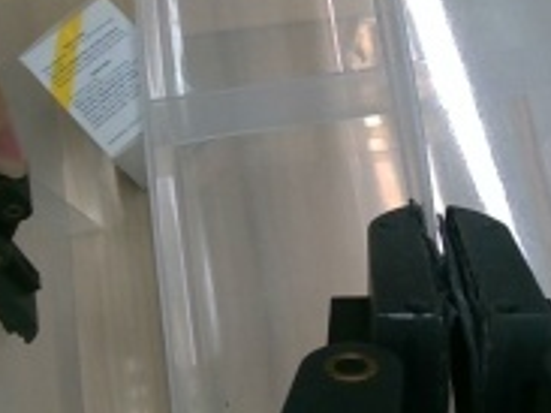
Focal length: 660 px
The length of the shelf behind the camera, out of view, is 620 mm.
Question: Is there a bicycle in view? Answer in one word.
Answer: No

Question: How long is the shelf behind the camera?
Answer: The shelf behind the camera is 620 mm long.

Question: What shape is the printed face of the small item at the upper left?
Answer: It looks rectangular.

Question: Say the depth of the spot at pixel (7, 143). Round it.
Answer: About 7 inches.

Question: depth of the yellow-and-white label at pixel (91, 70)
Round it.
Answer: About 11 inches.

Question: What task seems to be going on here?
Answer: The gripper seems to be handling or reaching for a clear plastic container.

